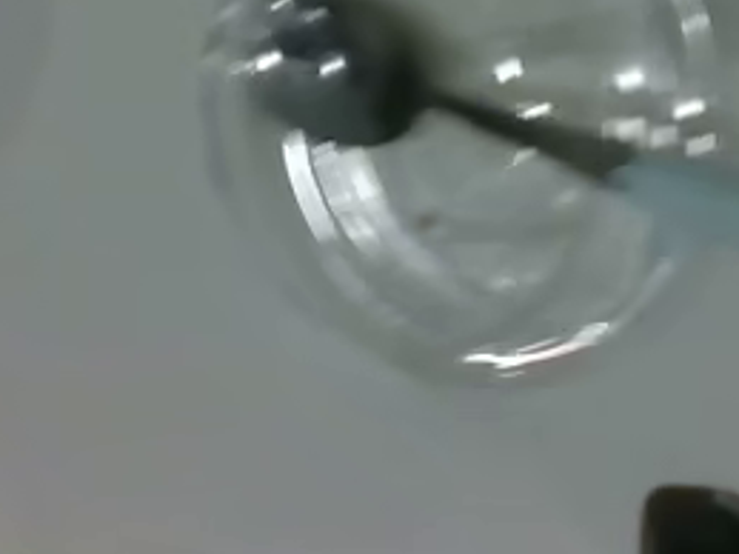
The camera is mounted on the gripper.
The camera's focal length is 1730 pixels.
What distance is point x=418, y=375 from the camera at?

Somewhere near 29.3 cm.

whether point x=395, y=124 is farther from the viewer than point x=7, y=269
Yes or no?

No

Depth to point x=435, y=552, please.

29.7 cm, roughly.

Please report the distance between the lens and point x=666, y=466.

Its depth is about 26.6 cm.

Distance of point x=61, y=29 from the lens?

33.4 cm.

